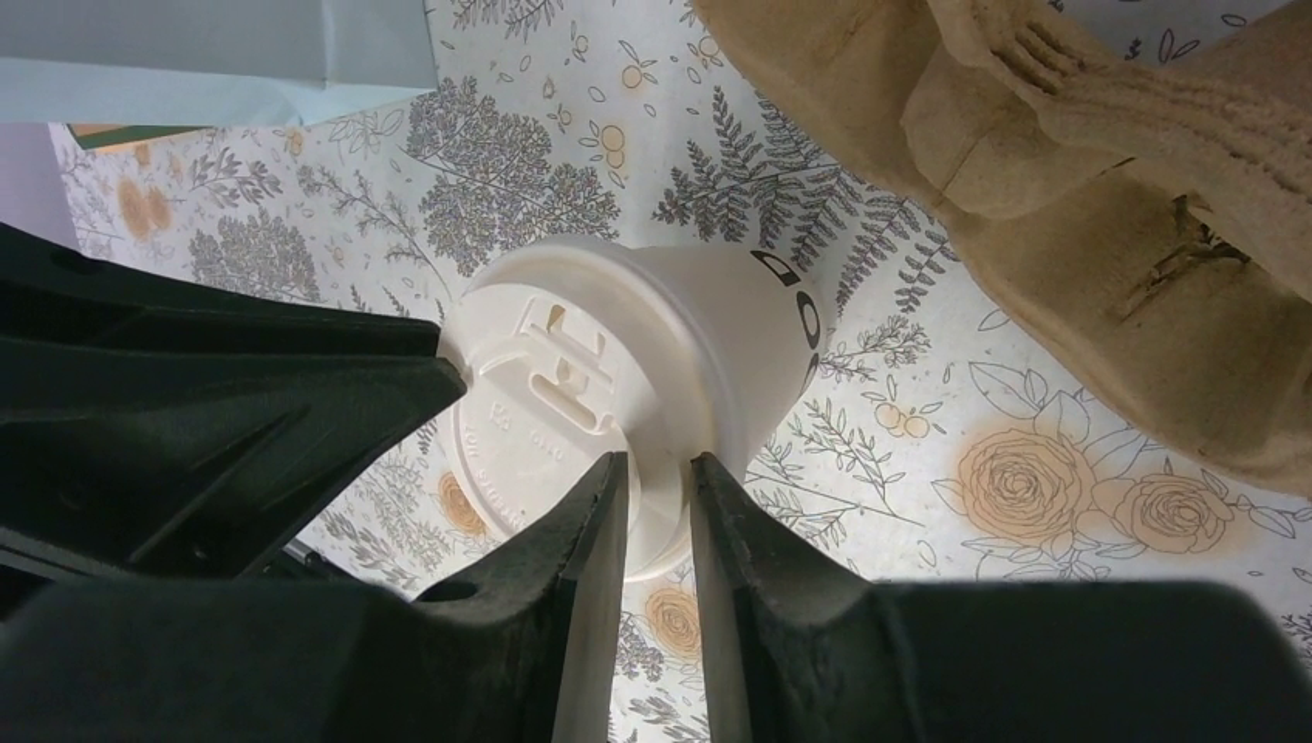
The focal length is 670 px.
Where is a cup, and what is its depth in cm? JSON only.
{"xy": [639, 352], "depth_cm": 14.1}
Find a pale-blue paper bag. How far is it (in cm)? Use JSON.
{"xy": [170, 62], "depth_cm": 21.6}
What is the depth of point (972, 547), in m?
0.24
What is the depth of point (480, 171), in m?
0.31
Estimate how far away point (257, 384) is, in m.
0.14
